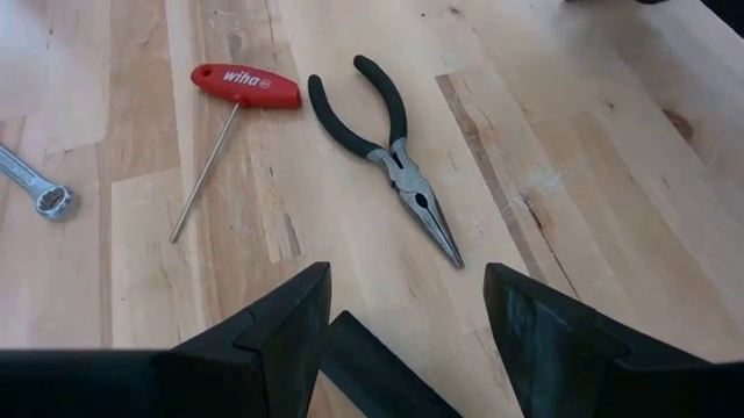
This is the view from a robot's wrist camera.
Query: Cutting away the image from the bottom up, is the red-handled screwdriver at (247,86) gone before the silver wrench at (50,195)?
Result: no
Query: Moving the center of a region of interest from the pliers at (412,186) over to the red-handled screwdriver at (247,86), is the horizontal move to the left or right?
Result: left
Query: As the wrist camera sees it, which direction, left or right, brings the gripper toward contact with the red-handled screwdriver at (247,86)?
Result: left
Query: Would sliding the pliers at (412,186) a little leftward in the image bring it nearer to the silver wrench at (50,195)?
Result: yes
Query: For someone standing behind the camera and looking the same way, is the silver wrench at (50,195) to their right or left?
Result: left
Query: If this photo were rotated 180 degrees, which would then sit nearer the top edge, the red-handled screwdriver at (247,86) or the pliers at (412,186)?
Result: the pliers
